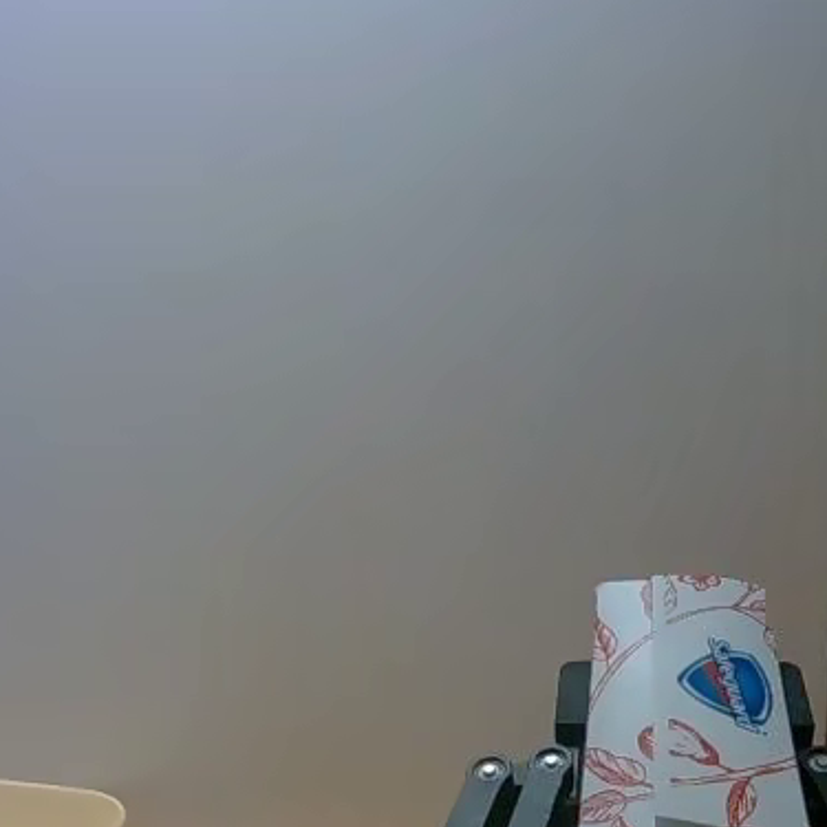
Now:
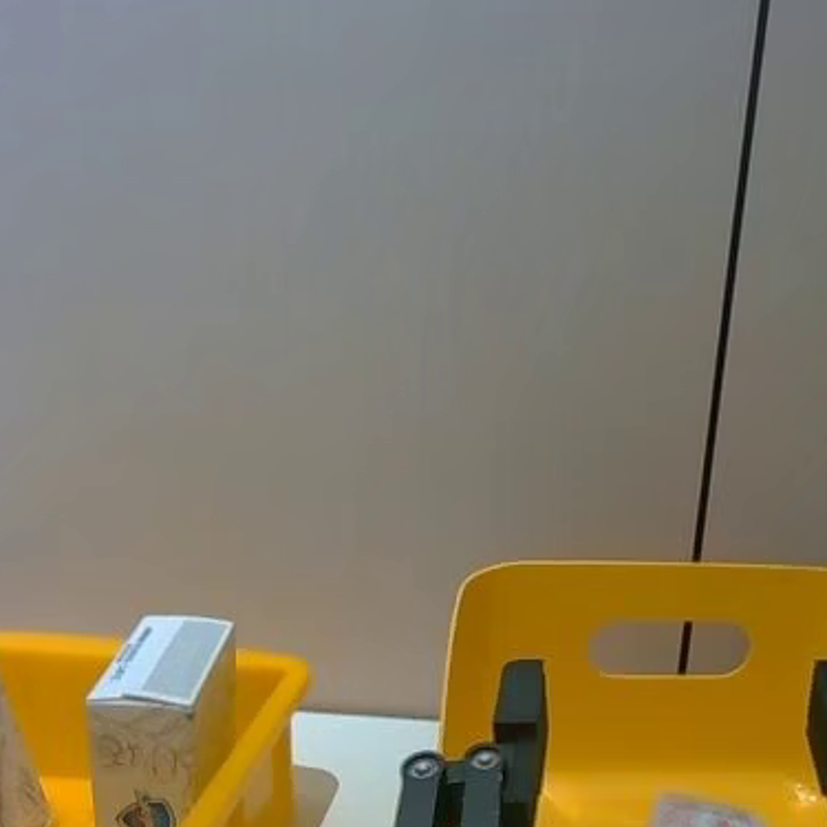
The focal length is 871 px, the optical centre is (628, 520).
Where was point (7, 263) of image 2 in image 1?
[238, 559]
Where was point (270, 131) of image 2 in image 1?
[450, 450]
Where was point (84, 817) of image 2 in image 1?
out of view
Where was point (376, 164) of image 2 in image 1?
[533, 472]
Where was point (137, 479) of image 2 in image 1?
[321, 736]
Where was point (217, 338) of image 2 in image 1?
[397, 615]
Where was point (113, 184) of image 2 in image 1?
[326, 495]
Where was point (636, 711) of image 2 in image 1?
out of view
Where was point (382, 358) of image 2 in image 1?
[534, 629]
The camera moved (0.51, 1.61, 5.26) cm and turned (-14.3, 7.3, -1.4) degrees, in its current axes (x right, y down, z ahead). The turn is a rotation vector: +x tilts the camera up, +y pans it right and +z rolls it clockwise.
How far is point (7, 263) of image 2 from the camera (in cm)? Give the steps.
In image 1: (238, 559)
Lens distortion: too large to triangulate
Depth ≈ 38.6 cm
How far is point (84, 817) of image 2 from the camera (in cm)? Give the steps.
In image 1: out of view, so can't triangulate
Depth ≈ 37.5 cm
